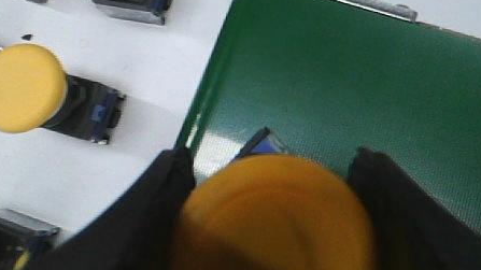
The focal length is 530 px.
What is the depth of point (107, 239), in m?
0.080
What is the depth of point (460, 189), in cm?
21.5
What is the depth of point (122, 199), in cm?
9.4
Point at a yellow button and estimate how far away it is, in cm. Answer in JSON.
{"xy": [19, 89], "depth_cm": 21.9}
